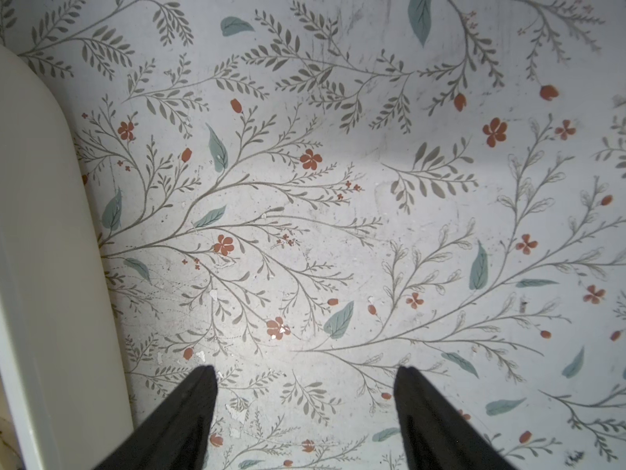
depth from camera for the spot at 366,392 22.2cm or so.
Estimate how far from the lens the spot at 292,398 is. Close to 22.6cm.
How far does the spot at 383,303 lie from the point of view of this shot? Close to 20.9cm.
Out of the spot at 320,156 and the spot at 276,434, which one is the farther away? The spot at 276,434, by depth.
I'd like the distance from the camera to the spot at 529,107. Roughly 18.1cm.
